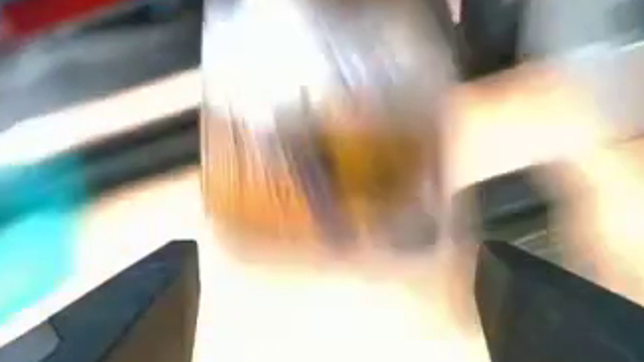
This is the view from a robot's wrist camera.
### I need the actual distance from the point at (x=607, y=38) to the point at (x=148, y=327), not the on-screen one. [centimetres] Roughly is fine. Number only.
42

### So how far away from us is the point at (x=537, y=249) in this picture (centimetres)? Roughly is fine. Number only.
35

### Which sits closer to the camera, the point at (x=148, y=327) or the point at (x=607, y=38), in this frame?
point at (x=148, y=327)

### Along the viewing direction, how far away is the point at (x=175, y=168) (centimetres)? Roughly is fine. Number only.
56

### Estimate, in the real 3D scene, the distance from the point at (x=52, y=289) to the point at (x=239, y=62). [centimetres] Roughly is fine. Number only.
44

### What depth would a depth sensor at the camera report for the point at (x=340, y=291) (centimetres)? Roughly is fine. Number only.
41

